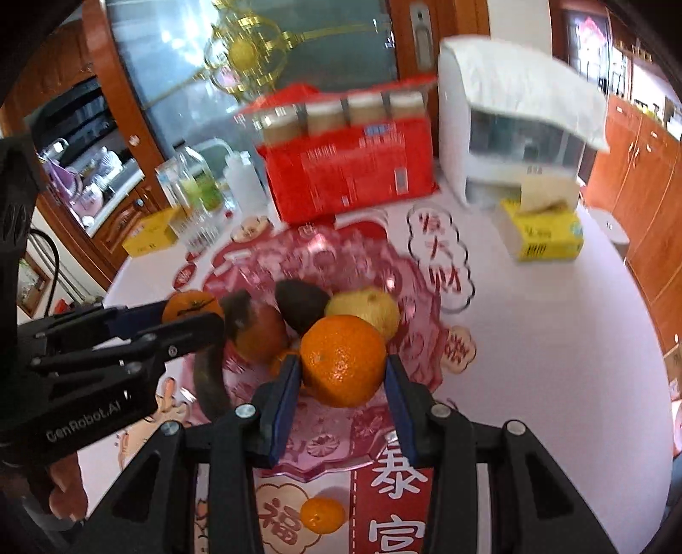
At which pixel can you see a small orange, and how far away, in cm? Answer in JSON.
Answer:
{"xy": [322, 515], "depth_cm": 16.3}

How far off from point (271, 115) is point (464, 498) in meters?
0.430

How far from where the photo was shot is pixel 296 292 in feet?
0.919

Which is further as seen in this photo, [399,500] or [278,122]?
[278,122]

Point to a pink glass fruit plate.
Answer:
[323, 255]

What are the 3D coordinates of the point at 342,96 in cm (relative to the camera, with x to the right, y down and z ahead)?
(0.1, -29.9, 31.3)

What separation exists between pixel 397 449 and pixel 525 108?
1.415 feet

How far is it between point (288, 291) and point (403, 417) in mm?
222

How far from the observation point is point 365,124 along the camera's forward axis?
0.325 m

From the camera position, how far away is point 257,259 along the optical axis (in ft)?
1.049

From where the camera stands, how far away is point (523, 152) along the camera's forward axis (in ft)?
0.939

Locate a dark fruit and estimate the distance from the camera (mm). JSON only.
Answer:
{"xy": [298, 305], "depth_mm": 275}

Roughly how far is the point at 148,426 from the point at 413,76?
0.744 metres

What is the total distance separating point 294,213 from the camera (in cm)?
42.1

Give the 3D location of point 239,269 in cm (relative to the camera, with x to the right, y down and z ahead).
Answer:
(-13.0, -3.0, 31.2)

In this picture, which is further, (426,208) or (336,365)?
(426,208)

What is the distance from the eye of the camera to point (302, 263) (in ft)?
1.079

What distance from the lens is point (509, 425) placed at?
0.063 meters

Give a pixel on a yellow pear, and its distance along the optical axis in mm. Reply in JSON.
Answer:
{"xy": [362, 307], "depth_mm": 224}

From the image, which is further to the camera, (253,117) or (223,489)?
(253,117)

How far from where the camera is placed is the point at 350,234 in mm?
304

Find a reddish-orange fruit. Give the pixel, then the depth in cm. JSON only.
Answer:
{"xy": [260, 336], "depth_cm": 25.1}
